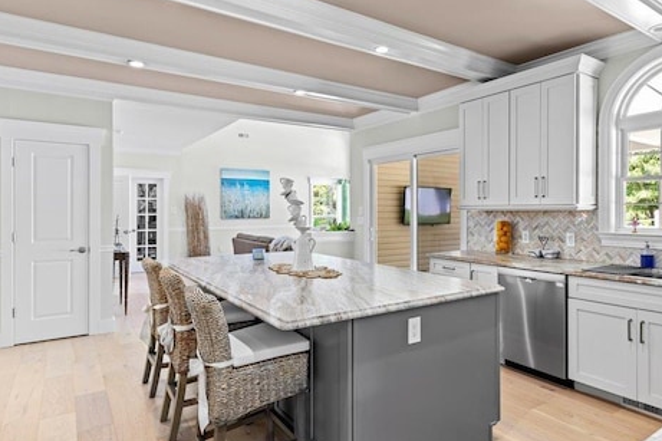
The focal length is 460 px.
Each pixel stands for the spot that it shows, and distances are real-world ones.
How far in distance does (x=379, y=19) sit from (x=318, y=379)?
2.39m

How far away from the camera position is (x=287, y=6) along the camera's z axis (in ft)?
9.25

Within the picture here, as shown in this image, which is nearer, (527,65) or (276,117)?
(527,65)

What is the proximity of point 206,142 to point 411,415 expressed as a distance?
8368 mm

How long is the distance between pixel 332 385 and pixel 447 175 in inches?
164

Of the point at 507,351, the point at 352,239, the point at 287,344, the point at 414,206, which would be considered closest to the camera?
the point at 287,344

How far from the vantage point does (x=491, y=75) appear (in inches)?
159

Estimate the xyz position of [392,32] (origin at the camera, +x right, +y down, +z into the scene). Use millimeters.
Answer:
(454, -1358, 3281)

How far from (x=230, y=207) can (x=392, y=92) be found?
213 inches

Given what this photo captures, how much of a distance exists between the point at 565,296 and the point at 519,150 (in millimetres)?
1320

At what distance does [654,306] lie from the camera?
263cm

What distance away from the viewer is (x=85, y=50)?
3.51m

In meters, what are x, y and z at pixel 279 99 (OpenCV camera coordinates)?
(-0.59, -1.42, 5.45)

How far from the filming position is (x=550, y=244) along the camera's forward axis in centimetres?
387

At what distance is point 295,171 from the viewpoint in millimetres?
10098

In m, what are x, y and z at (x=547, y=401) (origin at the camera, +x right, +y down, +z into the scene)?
(1.48, 1.23, 2.98)

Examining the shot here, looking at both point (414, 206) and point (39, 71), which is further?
point (414, 206)

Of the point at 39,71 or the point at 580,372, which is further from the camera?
the point at 39,71

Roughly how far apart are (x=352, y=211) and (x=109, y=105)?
3389 mm

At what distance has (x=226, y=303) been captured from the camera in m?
3.19

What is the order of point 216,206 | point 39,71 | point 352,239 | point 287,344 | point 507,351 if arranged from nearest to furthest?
point 287,344 < point 507,351 < point 39,71 < point 352,239 < point 216,206

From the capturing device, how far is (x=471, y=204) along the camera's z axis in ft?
14.0

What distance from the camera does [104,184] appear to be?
4.96 metres
